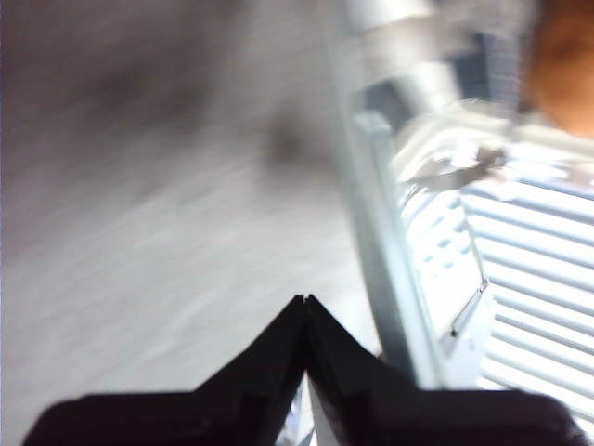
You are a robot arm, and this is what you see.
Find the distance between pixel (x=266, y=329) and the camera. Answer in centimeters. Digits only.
10.5

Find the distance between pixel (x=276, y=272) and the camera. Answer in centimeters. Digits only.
25.9

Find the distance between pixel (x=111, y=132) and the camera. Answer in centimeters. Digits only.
13.7

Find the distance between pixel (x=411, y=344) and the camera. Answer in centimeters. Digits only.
20.4

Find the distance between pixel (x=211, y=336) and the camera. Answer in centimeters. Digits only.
22.4

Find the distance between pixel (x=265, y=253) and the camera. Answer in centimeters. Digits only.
24.0

